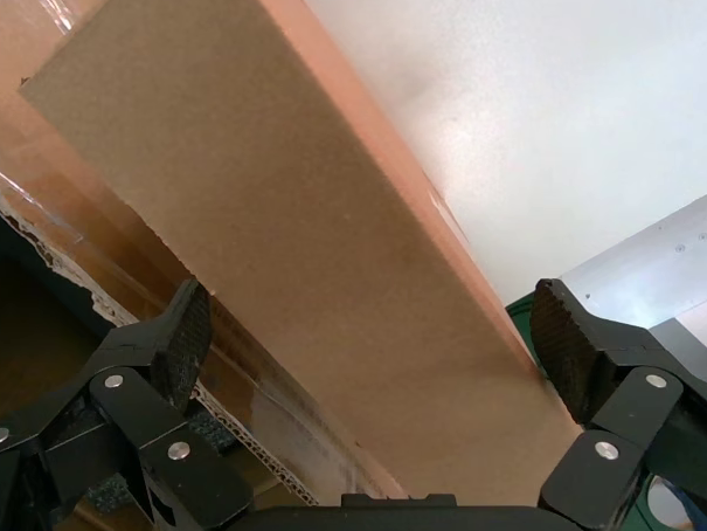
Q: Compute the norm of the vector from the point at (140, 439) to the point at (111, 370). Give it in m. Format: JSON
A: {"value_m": 0.026}
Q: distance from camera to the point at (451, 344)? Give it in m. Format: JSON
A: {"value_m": 0.129}
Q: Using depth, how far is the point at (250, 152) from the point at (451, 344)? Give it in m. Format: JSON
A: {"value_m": 0.067}
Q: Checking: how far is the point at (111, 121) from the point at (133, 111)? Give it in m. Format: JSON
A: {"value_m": 0.005}
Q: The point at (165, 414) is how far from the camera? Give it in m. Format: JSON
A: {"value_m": 0.095}
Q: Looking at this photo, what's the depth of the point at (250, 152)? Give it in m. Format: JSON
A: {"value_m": 0.107}
